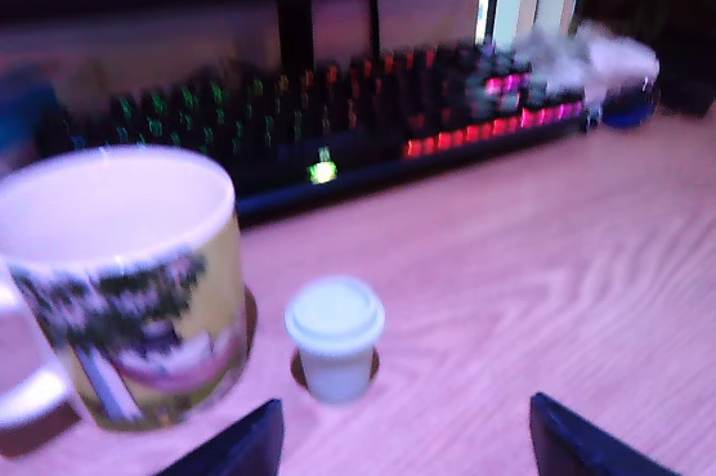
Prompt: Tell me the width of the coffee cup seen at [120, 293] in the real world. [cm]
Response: I'd estimate 7 centimeters.

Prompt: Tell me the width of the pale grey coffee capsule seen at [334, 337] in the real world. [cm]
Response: I'd estimate 4 centimeters.

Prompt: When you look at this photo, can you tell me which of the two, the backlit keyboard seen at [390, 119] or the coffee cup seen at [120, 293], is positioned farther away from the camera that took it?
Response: The backlit keyboard is further away.

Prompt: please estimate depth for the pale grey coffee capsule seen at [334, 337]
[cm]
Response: 20 centimeters, roughly.

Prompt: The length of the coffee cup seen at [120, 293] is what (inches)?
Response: Probably 4 inches.

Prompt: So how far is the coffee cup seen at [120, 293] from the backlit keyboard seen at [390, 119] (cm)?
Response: About 24 centimeters.

